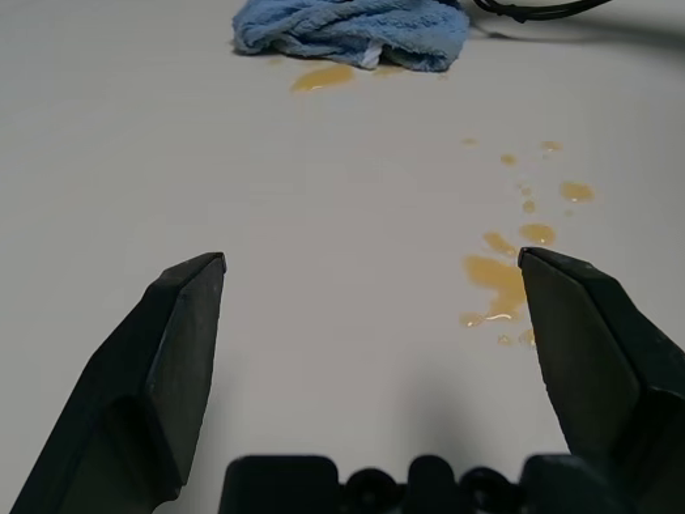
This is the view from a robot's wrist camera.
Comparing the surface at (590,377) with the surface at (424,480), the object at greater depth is the surface at (590,377).
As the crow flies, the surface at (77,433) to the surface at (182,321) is 0.029 meters.
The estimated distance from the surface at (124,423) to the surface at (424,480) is 0.045 meters.
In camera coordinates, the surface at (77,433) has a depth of 0.070 meters.
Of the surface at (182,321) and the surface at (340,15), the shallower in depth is the surface at (182,321).
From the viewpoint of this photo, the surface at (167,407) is 0.084 meters away.
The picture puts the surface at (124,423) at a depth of 0.077 meters.
